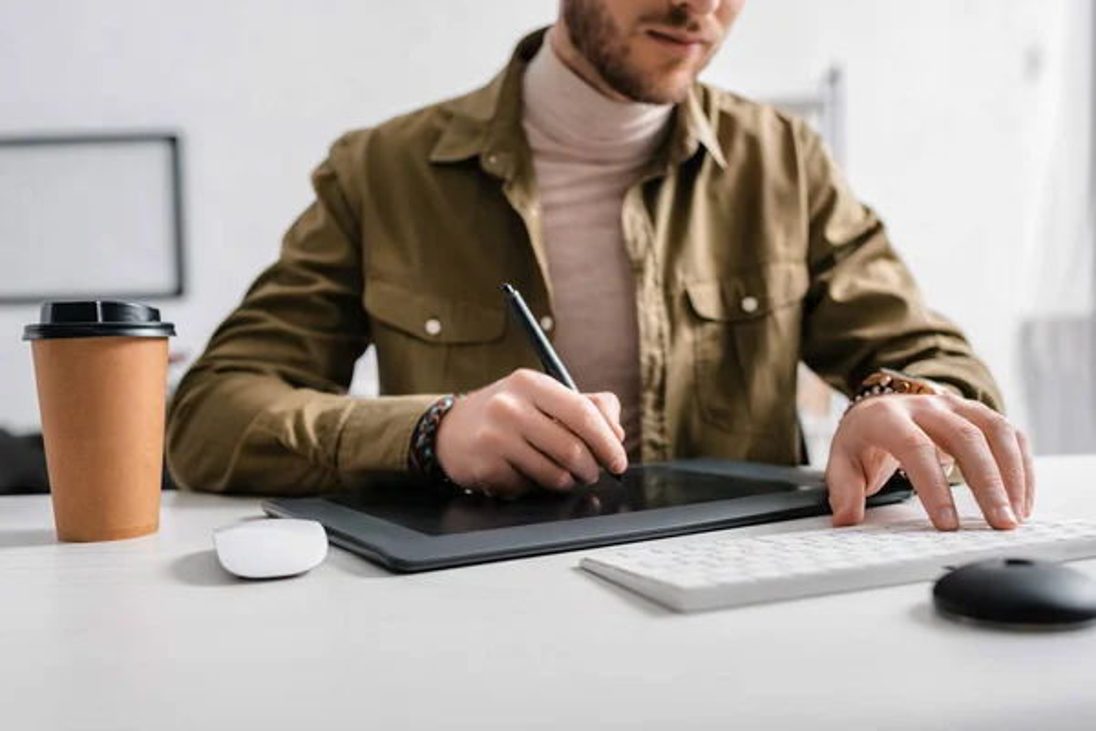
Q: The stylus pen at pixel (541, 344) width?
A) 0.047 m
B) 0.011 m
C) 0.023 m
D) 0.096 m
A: B)
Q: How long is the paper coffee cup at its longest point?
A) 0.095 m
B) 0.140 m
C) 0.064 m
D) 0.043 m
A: B)
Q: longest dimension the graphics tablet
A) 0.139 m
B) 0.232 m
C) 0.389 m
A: C)
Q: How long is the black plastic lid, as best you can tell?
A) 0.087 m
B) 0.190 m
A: A)
